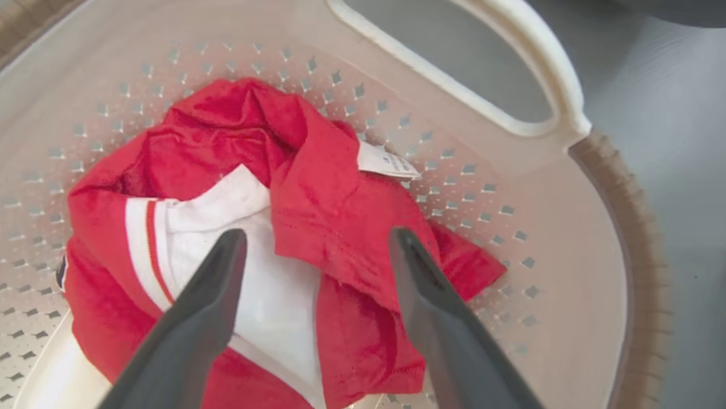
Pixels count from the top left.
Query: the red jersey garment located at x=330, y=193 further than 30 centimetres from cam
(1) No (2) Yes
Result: 1
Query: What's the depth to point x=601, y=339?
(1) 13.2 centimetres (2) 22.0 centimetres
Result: 1
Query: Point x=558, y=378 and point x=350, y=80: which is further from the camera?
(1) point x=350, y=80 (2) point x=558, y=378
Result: 1
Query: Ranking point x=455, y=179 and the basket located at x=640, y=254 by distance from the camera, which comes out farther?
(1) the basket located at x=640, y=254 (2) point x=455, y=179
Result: 2
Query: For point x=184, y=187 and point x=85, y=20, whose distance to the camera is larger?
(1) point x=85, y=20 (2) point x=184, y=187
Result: 2
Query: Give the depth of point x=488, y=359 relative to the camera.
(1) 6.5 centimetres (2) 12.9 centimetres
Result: 1
